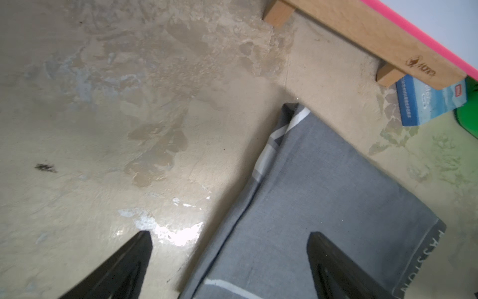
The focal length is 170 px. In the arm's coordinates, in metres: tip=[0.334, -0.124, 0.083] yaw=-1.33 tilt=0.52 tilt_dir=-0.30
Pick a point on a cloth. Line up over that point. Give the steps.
Cloth: at (314, 188)
Where the gripper would land: (211, 199)
Gap right in the picture ≈ 0.113 m
Gap up in the picture ≈ 0.002 m
Picture right, in the arm's axes = (cos(yaw), sin(yaw)) = (cos(-1.33), sin(-1.33)) = (0.238, -0.971)
Picture up, in the arm's axes = (-sin(yaw), cos(yaw)) = (0.971, 0.238)
Move = gap right × picture right + gap up × picture up = 0.113 × (0.238, -0.971) + 0.002 × (0.971, 0.238) = (0.029, -0.109) m
Target = tip + move = (0.334, -0.124) + (0.029, -0.109) = (0.363, -0.233) m
Distance to move = √(0.029² + (-0.109)²) = 0.113 m
Already lined up (within 0.02 m)? 0.113 ≥ 0.02, so no
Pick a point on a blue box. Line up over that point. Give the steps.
Blue box: at (424, 102)
Where the gripper would land: (211, 199)
Gap right in the picture ≈ 0.255 m
Gap up in the picture ≈ 0.095 m
Picture right, in the arm's axes = (cos(yaw), sin(yaw)) = (cos(-1.33), sin(-1.33)) = (0.238, -0.971)
Picture up, in the arm's axes = (-sin(yaw), cos(yaw)) = (0.971, 0.238)
Move = gap right × picture right + gap up × picture up = 0.255 × (0.238, -0.971) + 0.095 × (0.971, 0.238) = (0.153, -0.225) m
Target = tip + move = (0.334, -0.124) + (0.153, -0.225) = (0.487, -0.349) m
Distance to move = √(0.153² + (-0.225)²) = 0.272 m
Already lined up (within 0.02 m)? 0.272 ≥ 0.02, so no
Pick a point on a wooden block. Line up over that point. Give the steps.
Wooden block: at (389, 74)
Where the gripper would land: (211, 199)
Gap right in the picture ≈ 0.201 m
Gap up in the picture ≈ 0.123 m
Picture right, in the arm's axes = (cos(yaw), sin(yaw)) = (cos(-1.33), sin(-1.33)) = (0.238, -0.971)
Picture up, in the arm's axes = (-sin(yaw), cos(yaw)) = (0.971, 0.238)
Move = gap right × picture right + gap up × picture up = 0.201 × (0.238, -0.971) + 0.123 × (0.971, 0.238) = (0.167, -0.166) m
Target = tip + move = (0.334, -0.124) + (0.167, -0.166) = (0.501, -0.290) m
Distance to move = √(0.167² + (-0.166)²) = 0.235 m
Already lined up (within 0.02 m)? 0.235 ≥ 0.02, so no
